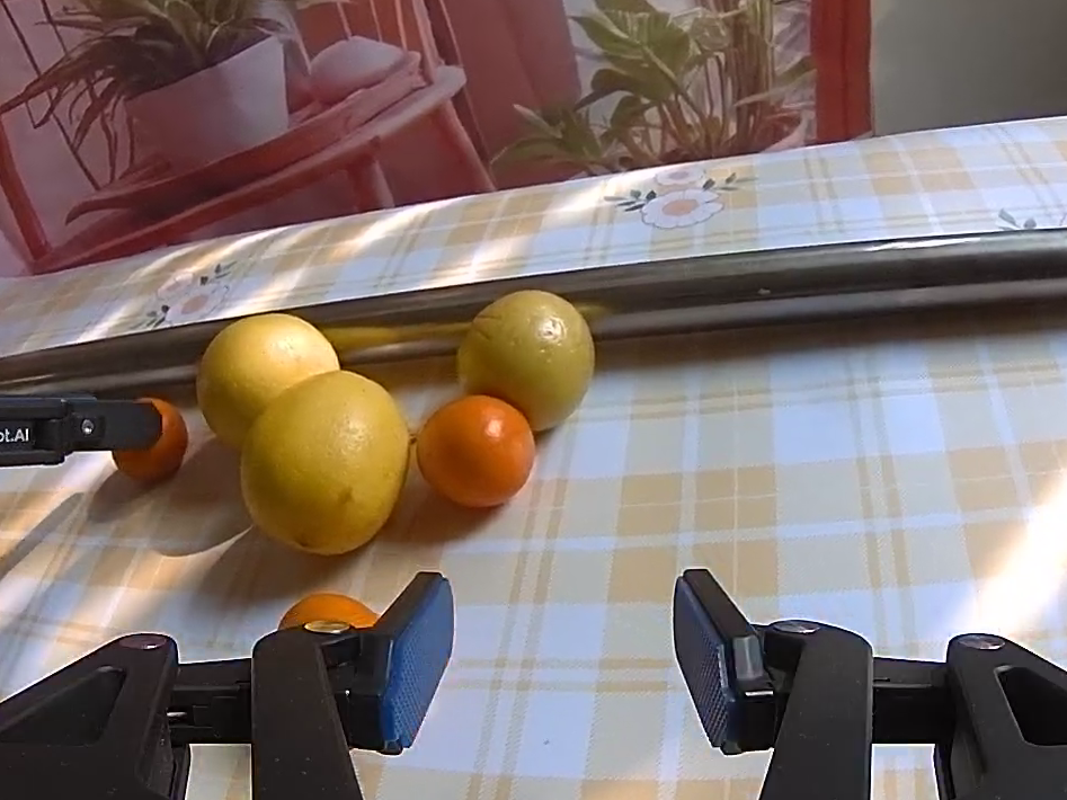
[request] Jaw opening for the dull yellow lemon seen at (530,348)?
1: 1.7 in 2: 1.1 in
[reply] 1
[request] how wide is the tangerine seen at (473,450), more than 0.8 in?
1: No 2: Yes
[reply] 2
